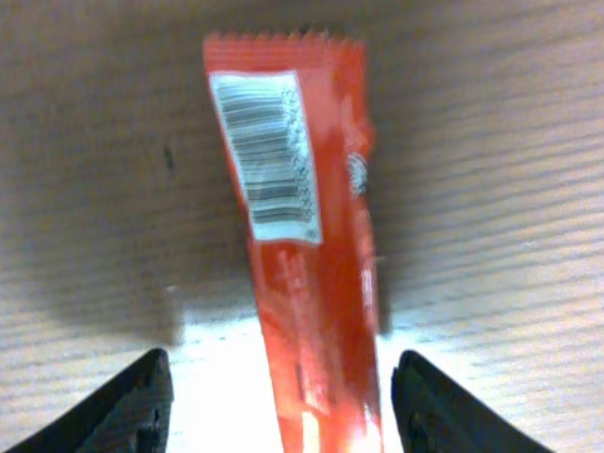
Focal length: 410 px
Estimate depth: the point at x=453, y=39.
Approx. 8.3 cm

Estimate the distance that separates the point at x=360, y=288 and the point at x=453, y=39.
Approx. 5.3 cm

From the camera's point of view, is the point at x=553, y=297 more than 24 cm away?
No

From the camera, how far is the point at x=534, y=188?
Approx. 9.3 cm

From where this photo was taken, how far away is the point at x=578, y=165?
Approx. 9.2 cm

Calculate the distance from the point at x=415, y=408 to the point at x=534, y=188.
Approx. 5.4 cm

How far away from the viewer does the point at x=360, y=288 sit?
Approx. 8.4 cm

depth from camera for the point at x=130, y=154
Approx. 8.5 cm

